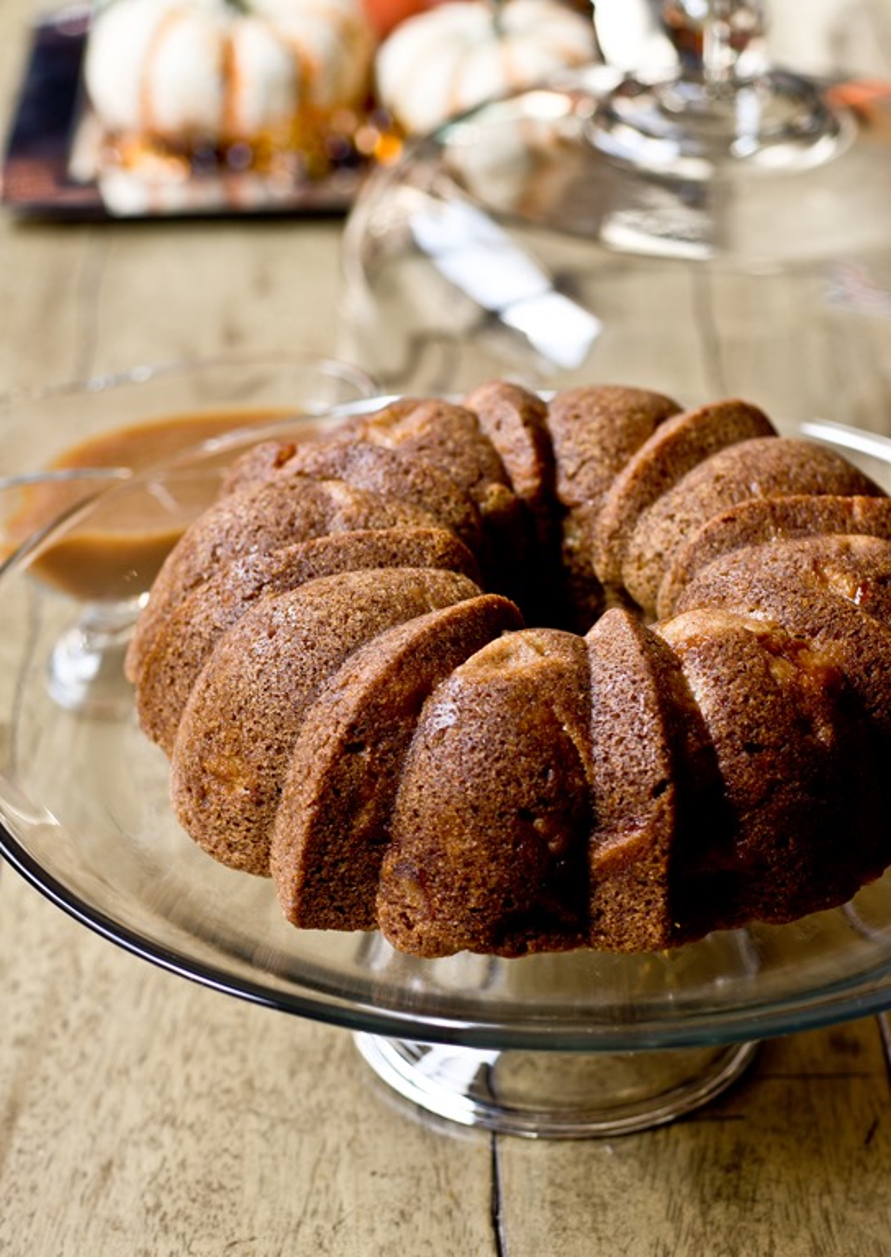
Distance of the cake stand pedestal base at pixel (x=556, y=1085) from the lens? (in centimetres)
About 84.9 cm from the camera.

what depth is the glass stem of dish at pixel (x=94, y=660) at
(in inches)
About 39.1 in.

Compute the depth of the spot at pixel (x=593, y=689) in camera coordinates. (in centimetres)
77.2 cm, roughly.

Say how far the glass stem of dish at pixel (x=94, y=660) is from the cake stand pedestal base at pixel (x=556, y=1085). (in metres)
Close to 0.265 m.

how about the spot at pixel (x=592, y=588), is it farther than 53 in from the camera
No

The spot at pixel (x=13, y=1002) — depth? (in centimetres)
Roughly 90.3 cm.

